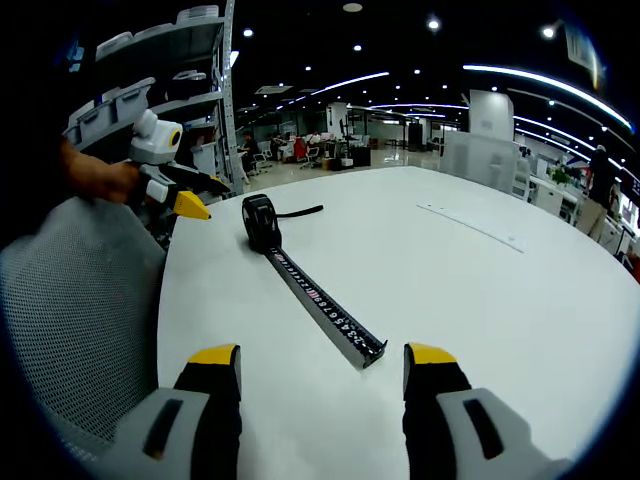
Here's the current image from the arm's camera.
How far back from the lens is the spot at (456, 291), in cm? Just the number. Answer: 23.0
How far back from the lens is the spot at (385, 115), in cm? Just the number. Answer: 522.7
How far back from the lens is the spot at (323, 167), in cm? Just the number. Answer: 469.4
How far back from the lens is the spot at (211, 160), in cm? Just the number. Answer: 115.7
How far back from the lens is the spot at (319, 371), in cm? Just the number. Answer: 16.0
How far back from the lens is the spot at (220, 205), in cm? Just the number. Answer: 59.3
